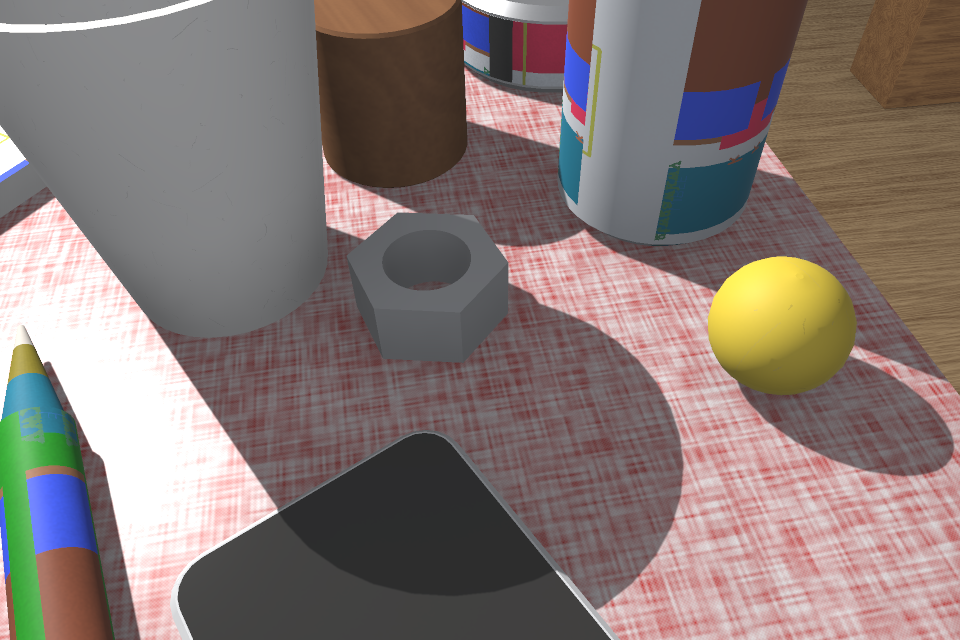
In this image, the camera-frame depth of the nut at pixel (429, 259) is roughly 22.0 centimetres.
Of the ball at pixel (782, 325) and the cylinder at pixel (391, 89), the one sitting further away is the cylinder.
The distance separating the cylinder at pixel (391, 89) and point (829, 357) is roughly 14.6 centimetres.
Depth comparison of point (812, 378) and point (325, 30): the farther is point (325, 30).
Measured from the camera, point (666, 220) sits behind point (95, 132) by 6.8 centimetres.
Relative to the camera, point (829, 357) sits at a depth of 17.4 centimetres.
